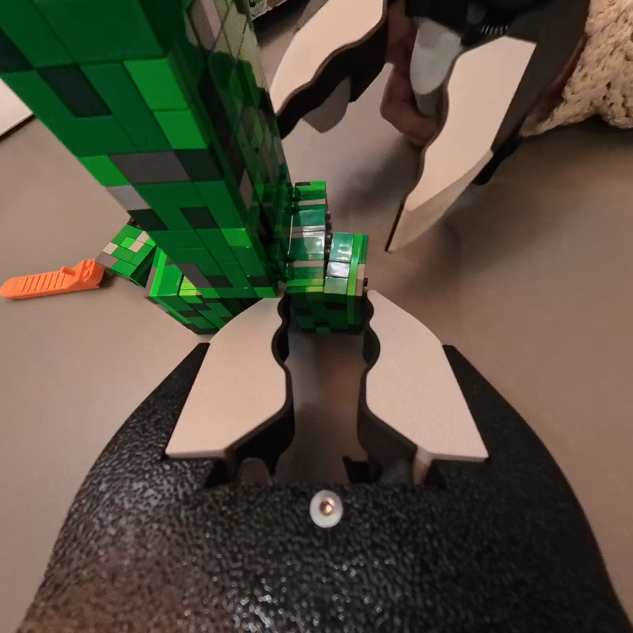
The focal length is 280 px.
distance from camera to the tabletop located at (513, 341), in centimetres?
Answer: It's 14.6 centimetres away.
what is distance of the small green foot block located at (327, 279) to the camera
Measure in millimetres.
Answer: Roughly 121 millimetres from the viewpoint.
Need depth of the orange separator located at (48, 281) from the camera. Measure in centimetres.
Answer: The depth is 19.3 centimetres.
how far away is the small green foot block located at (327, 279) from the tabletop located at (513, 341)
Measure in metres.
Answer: About 0.107 metres.
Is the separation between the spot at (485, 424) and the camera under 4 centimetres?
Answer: No.
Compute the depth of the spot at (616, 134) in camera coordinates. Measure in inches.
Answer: Approximately 7.6 inches.
